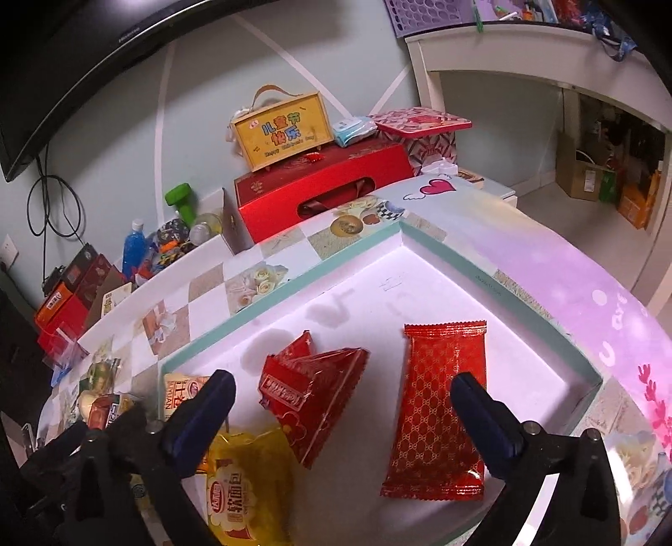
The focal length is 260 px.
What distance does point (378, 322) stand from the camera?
0.207 m

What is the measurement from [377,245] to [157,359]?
0.969ft

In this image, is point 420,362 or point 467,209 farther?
point 467,209

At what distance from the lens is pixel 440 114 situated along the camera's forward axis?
18.54 inches

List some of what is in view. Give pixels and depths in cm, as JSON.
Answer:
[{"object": "yellow bread packet", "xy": [248, 482], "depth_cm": 10.6}, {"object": "creased red pouch", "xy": [311, 390], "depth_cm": 13.2}, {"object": "flat red patterned sachet", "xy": [441, 407], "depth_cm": 13.6}]

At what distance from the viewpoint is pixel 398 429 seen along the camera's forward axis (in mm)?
139

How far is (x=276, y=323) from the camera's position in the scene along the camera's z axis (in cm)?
24.0

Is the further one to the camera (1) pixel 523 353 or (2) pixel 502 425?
(1) pixel 523 353

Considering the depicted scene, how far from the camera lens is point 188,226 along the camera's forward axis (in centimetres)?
53.6

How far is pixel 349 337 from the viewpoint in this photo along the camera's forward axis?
0.206 m

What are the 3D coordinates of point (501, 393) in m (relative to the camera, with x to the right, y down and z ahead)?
(0.105, 0.063, 0.136)

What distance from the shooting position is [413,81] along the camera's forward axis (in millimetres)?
538

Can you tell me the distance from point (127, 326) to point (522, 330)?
502 mm

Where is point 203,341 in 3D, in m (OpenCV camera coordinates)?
(-0.132, 0.043, 0.221)

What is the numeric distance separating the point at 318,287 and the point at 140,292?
0.320 meters

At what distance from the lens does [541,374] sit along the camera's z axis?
131mm

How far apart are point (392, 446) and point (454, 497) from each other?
0.053 m

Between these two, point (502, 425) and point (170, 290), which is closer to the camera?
point (502, 425)
